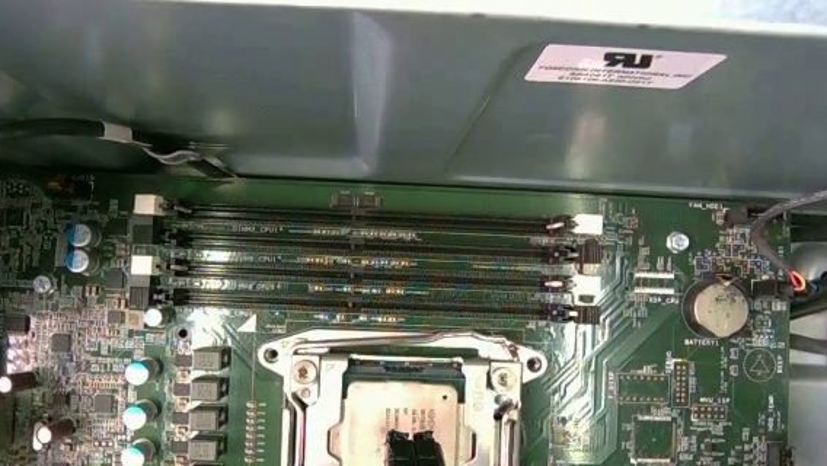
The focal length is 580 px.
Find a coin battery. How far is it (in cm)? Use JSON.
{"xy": [715, 302], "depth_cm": 20.8}
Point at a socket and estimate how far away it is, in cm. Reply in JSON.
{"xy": [302, 408], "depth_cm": 20.4}
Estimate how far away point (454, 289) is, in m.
0.21
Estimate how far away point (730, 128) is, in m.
0.14
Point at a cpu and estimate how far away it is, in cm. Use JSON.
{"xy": [383, 408], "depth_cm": 20.2}
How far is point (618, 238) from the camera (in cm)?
21.4
